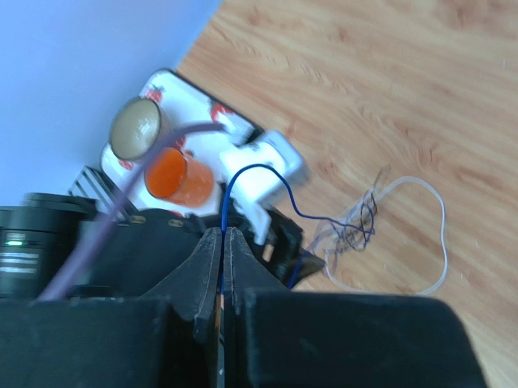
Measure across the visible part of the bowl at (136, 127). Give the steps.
Actual size ≈ 12.9 cm
Edges: (117, 157), (153, 101)
Apparent size = sqrt((153 - 117)^2 + (157 - 101)^2) = 67 px
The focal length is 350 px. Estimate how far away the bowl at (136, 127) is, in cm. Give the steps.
Distance from the camera = focal length * actual size / apparent size = 350 * 12.9 / 67 = 67.4 cm
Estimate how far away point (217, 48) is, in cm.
69.4
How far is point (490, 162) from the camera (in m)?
0.414
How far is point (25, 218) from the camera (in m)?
0.235
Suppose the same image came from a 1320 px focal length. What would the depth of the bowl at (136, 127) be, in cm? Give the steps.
Distance from the camera = focal length * actual size / apparent size = 1320 * 12.9 / 67 = 254.1 cm
